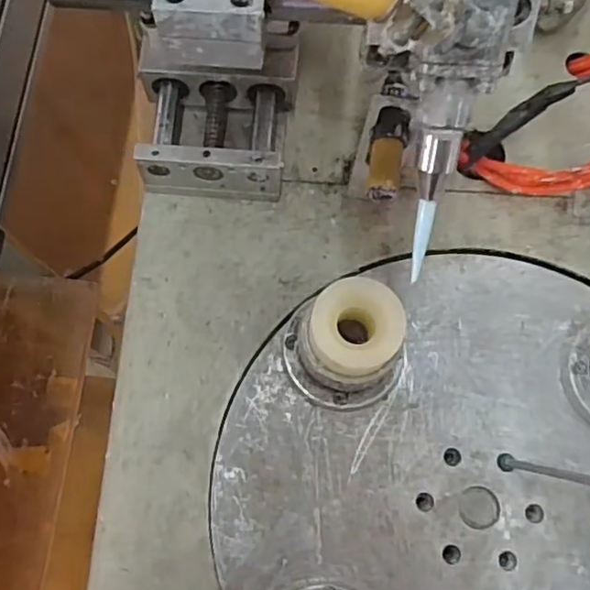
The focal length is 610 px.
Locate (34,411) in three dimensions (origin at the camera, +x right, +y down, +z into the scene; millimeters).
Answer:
(-157, 70, 355)

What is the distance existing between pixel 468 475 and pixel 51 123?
47.12 inches

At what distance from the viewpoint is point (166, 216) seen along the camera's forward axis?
0.453 m

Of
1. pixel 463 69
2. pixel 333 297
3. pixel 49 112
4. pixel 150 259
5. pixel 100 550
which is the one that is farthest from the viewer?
pixel 49 112

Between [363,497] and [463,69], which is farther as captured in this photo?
[363,497]

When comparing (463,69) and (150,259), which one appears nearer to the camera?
(463,69)

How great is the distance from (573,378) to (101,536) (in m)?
0.329

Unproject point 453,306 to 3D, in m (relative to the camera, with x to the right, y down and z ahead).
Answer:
(0.111, 0.009, 0.447)

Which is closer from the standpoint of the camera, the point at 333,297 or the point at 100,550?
the point at 333,297

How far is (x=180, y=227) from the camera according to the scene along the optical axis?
1.481ft

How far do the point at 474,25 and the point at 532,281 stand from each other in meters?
0.286

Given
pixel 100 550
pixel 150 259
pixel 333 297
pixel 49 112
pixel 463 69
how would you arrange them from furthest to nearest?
pixel 49 112 > pixel 150 259 > pixel 100 550 > pixel 333 297 > pixel 463 69

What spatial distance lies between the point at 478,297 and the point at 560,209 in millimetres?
93

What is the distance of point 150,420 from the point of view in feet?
1.356

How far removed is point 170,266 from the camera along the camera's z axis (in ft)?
1.454

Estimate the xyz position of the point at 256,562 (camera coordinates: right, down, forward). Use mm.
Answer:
(-26, 174, 395)

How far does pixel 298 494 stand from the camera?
407 mm

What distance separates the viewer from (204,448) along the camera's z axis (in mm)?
411

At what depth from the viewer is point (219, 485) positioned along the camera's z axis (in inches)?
15.98

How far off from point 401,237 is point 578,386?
0.154 metres

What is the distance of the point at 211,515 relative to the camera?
1.312ft

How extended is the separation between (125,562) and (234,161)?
0.272m

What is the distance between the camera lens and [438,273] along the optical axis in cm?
45.4
